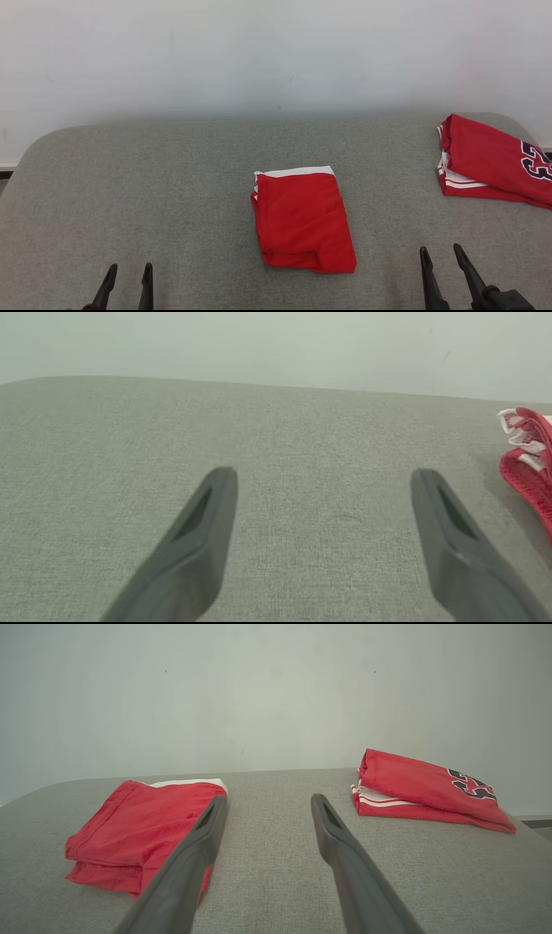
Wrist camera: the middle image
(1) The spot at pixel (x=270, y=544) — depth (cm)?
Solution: 26 cm
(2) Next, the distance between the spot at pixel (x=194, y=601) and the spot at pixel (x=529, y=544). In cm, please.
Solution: 25 cm
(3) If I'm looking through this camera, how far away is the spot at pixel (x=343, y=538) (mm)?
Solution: 262 mm
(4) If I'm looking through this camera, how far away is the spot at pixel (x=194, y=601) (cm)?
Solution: 8 cm
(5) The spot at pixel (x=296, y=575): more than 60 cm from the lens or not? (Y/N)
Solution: N
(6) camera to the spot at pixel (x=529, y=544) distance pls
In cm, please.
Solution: 26 cm
